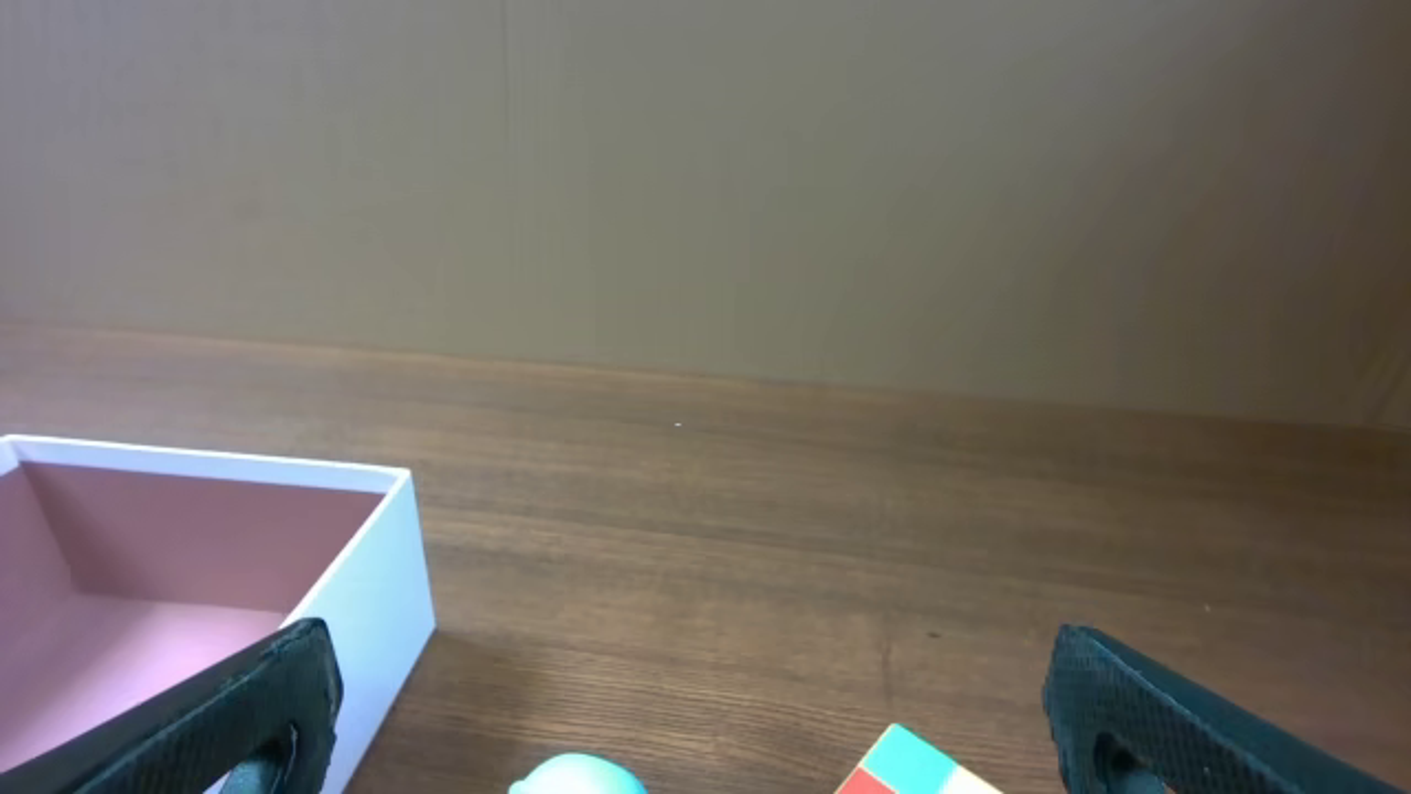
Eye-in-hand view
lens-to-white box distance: 345 mm
